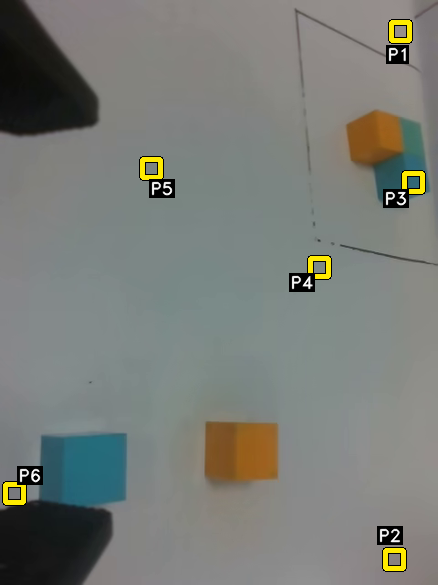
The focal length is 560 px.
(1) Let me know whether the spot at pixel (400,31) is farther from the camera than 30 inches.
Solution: Nope.
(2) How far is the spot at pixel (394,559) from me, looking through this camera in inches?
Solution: 20.1 inches.
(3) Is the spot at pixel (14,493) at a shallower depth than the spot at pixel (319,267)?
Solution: Yep.
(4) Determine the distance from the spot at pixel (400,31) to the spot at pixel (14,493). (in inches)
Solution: 24.0 inches.
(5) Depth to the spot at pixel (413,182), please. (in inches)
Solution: 21.0 inches.
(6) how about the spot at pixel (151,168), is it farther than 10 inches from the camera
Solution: Yep.
